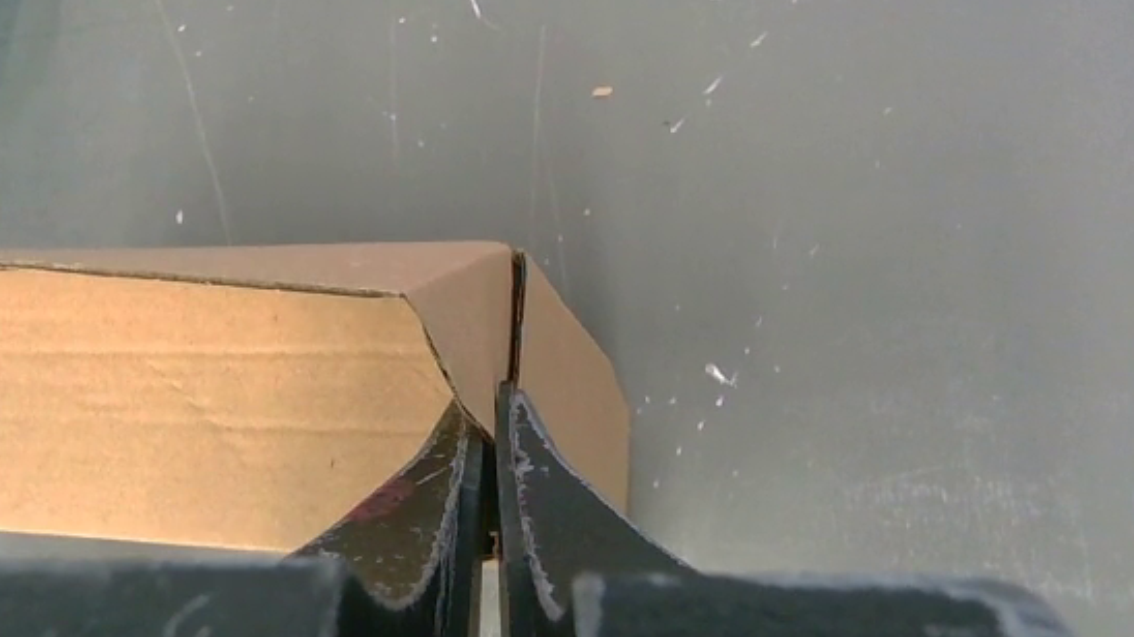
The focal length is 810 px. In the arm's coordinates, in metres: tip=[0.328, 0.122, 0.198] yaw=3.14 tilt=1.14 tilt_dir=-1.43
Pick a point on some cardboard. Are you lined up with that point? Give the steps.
Cardboard: at (218, 398)
Going straight down, the gripper lands at: (634, 457)
Error right in the image ≈ -0.073 m
Error up in the image ≈ 0.006 m
Image right, in the arm's axes = (cos(yaw), sin(yaw)) = (cos(3.14), sin(3.14)) = (-1.000, 0.002)
Image up, in the arm's axes = (-sin(yaw), cos(yaw)) = (-0.002, -1.000)
Move = error right × image right + error up × image up = -0.073 × (-1.000, 0.002) + 0.006 × (-0.002, -1.000) = (0.073, -0.006) m
Target = tip + move = (0.328, 0.122) + (0.073, -0.006) = (0.401, 0.116) m
Distance to move = √(0.073² + (-0.006)²) = 0.073 m
Lined up (within 0.02 m)? 0.073 ≥ 0.02, so no
